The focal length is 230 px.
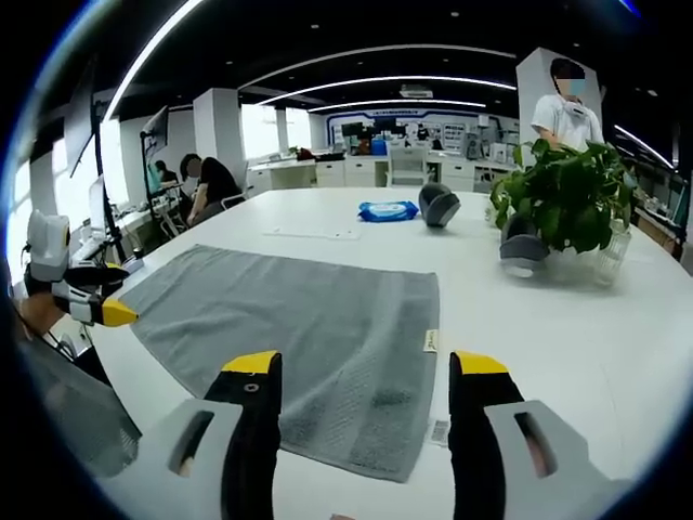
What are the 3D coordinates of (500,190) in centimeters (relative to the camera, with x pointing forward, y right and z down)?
(51.6, 38.4, -17.0)

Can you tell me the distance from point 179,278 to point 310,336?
1.294ft

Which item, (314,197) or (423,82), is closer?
(314,197)

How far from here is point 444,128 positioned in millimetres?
5339

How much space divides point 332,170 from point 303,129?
4506mm

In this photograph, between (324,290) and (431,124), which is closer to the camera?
(324,290)

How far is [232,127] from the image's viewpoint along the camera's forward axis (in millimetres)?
3748

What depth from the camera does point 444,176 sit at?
8.029ft

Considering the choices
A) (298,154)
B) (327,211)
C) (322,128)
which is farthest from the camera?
(322,128)

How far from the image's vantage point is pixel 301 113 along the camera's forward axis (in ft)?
19.595

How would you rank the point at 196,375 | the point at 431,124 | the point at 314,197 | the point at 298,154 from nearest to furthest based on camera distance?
the point at 196,375, the point at 314,197, the point at 298,154, the point at 431,124

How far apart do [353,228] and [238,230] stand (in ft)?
1.287

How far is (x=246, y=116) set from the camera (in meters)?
4.413

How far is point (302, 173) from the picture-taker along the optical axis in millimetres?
3662

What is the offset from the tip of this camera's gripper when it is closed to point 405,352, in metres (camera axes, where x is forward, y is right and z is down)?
(0.127, 0.046, 0.065)

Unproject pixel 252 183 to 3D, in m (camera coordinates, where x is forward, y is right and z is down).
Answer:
(3.195, -1.645, -1.086)

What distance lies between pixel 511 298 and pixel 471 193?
0.771 meters

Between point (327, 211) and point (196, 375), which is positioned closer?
point (196, 375)

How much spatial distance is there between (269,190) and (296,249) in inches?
120.19

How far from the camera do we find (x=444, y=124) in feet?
17.373

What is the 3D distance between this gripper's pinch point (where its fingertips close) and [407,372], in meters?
0.134

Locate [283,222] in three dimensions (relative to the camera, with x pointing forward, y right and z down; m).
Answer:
(0.709, -0.243, -0.099)

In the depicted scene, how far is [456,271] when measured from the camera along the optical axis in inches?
15.96

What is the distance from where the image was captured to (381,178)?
2.829 metres

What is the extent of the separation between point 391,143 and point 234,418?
356.7cm

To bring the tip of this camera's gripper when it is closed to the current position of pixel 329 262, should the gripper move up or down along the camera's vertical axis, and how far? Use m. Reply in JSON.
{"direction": "up", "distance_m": 0.036}

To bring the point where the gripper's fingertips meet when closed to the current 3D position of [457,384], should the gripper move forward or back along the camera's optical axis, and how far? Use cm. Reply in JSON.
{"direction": "back", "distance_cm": 5.0}
